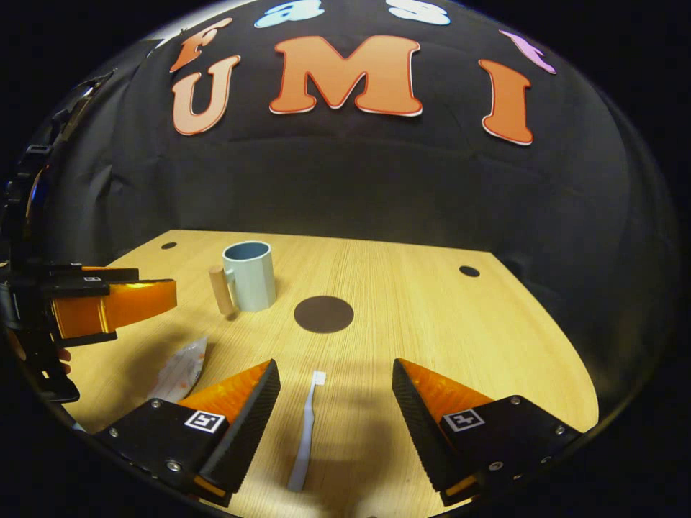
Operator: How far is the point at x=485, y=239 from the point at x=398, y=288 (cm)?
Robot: 35.3 cm
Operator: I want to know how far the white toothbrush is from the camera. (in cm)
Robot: 15.7 cm
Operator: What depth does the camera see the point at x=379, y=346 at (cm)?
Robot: 27.7 cm
